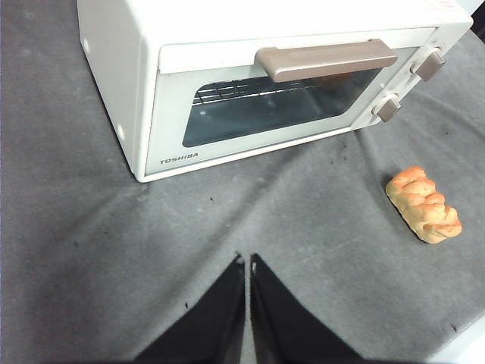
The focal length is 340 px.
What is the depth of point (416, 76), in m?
0.430
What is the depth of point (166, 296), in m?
0.332
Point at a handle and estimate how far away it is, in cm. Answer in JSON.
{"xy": [295, 64], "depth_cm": 25.4}
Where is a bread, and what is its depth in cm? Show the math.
Location: (432, 219)
Endpoints: (398, 174), (446, 236)
Apparent size = √((446 − 398)² + (236 − 174)²) = 78 px
True size ≈ 10.0 cm
Distance = focal length × true size ÷ apparent size = 340 × 10.0 ÷ 78 = 43.6 cm
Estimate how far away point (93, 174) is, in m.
0.372
